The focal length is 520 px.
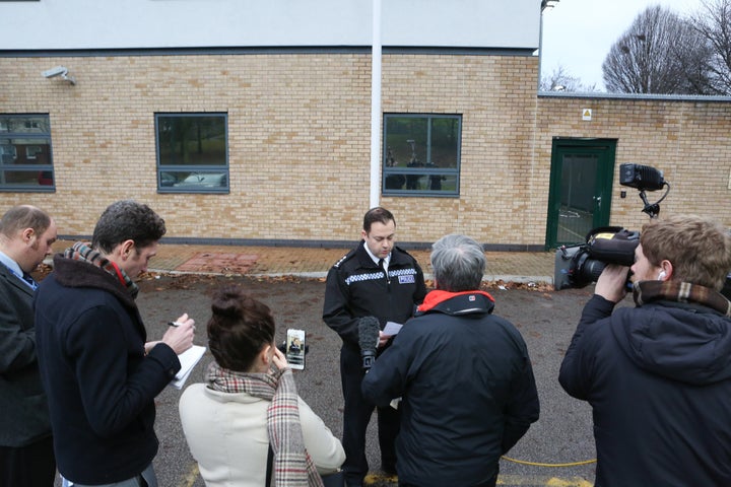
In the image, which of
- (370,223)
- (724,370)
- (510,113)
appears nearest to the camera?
(724,370)

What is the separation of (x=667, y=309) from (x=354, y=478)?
2.29 m

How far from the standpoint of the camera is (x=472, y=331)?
2.12m

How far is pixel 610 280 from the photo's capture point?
210cm

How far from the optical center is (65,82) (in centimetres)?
1128

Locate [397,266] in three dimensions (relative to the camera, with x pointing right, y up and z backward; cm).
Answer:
(21, -15, -339)

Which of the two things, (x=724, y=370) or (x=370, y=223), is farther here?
(x=370, y=223)

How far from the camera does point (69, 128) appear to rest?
11.4 m

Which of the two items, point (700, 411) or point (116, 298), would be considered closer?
point (700, 411)

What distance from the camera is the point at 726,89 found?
24188 millimetres

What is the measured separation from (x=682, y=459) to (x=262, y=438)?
1.36 metres

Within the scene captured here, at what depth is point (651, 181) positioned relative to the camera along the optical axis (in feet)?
10.4

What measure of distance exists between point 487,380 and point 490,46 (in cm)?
977

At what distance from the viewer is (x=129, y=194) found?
11.4m

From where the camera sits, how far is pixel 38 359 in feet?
7.16

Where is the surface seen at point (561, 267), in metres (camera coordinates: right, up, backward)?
(0.94, -0.11, -2.49)

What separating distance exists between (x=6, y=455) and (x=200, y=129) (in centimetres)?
972

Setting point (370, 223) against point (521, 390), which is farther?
point (370, 223)

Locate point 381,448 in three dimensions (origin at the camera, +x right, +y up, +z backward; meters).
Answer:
(0.11, -1.42, -3.58)

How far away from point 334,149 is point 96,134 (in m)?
5.26

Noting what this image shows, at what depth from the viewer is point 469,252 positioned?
221 cm

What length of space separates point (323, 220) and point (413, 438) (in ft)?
29.8

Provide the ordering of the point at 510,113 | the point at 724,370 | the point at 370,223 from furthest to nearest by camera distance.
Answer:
the point at 510,113 → the point at 370,223 → the point at 724,370
